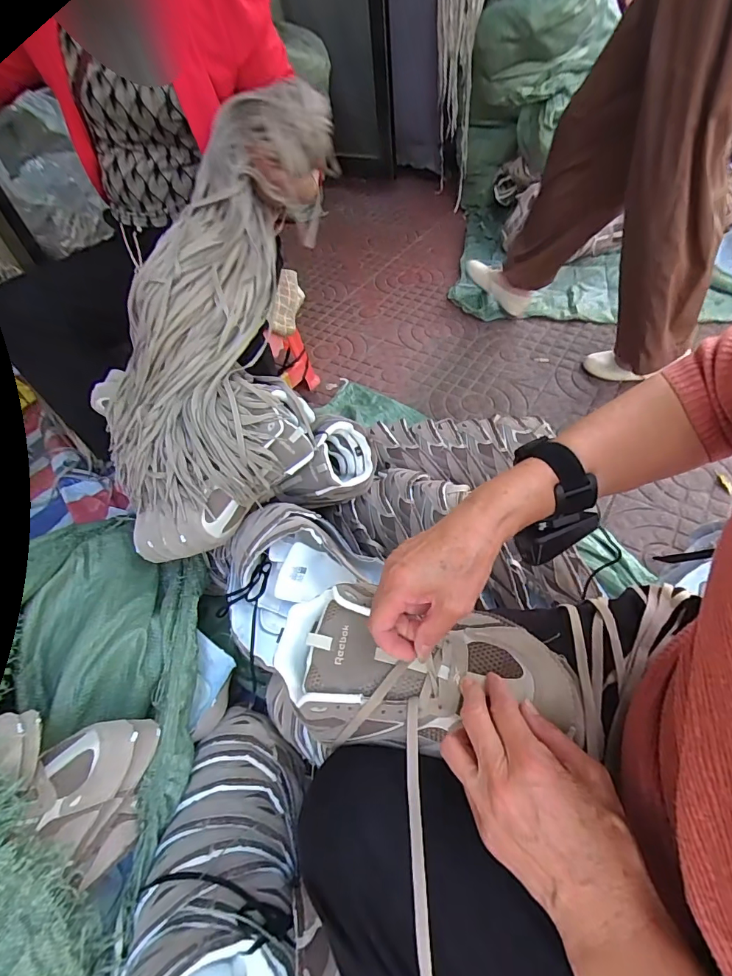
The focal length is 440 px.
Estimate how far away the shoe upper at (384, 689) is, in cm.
38.1
